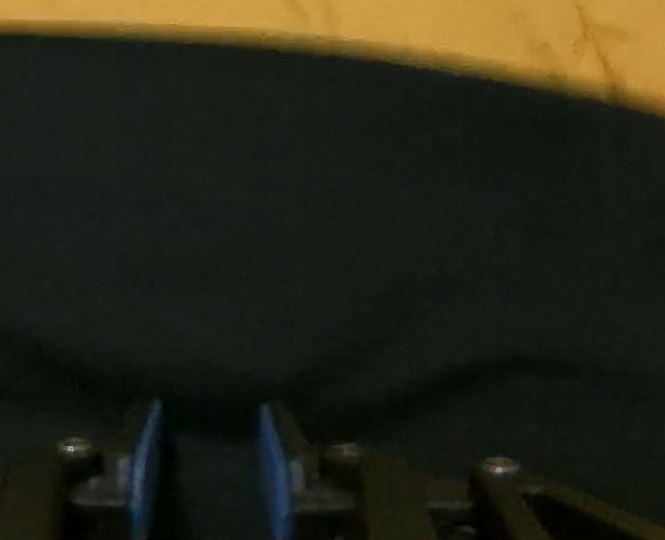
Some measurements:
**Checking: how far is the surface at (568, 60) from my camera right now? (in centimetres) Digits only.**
26.2

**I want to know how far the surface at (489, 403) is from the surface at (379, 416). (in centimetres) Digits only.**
2.5

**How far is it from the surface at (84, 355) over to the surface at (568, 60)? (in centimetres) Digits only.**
21.6

